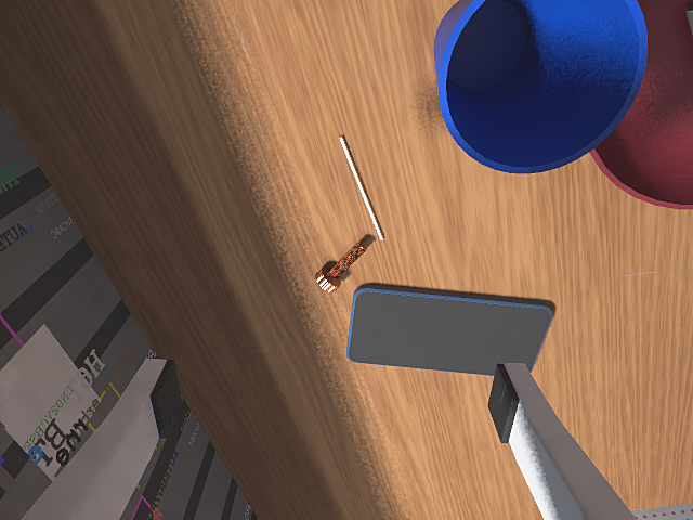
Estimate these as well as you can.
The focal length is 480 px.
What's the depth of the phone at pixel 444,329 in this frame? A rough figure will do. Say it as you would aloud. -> three hundred sixty-nine millimetres
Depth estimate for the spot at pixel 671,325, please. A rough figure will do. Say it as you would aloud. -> three hundred seventy millimetres
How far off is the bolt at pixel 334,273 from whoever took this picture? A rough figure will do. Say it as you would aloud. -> three hundred forty-two millimetres
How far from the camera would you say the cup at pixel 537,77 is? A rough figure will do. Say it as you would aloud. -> two hundred fifty-two millimetres
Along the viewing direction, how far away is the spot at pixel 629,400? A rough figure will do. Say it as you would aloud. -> four hundred eleven millimetres
